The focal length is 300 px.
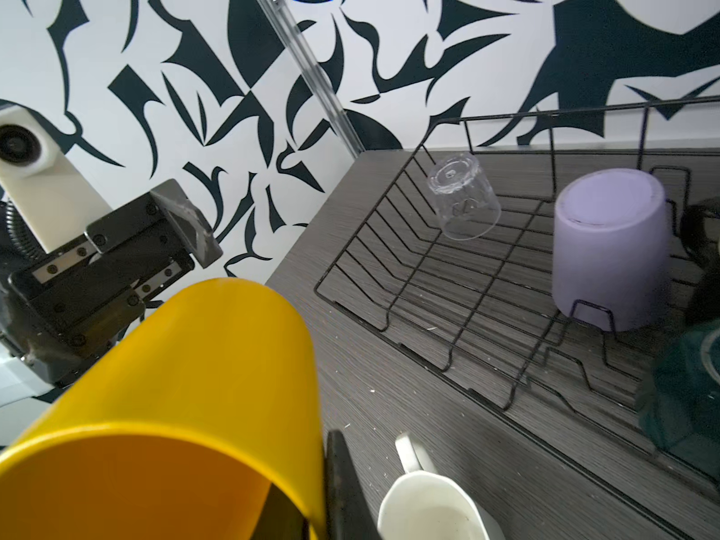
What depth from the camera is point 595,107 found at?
1.440 ft

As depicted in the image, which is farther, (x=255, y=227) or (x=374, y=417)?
(x=255, y=227)

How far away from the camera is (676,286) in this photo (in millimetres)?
348

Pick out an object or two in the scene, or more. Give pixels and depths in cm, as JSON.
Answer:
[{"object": "dish rack", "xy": [453, 289], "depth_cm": 46.1}]

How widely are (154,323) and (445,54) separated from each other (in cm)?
58.9

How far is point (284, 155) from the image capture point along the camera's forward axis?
0.724m

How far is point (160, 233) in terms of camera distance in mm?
215

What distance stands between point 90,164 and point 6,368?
39.9 centimetres

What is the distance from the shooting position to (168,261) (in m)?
0.225

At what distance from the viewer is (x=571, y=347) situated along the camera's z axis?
0.357 m

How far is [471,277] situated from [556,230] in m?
0.179

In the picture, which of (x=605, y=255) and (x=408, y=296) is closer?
(x=605, y=255)

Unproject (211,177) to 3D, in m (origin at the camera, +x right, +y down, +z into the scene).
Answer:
(-0.328, -0.188, 0.623)

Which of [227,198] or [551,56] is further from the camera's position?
[227,198]

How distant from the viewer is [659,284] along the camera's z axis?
0.909 feet

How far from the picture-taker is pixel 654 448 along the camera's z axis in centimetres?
29.1

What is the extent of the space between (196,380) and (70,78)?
25.90 inches

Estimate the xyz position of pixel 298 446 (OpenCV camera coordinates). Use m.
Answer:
(-0.017, 0.043, 0.078)
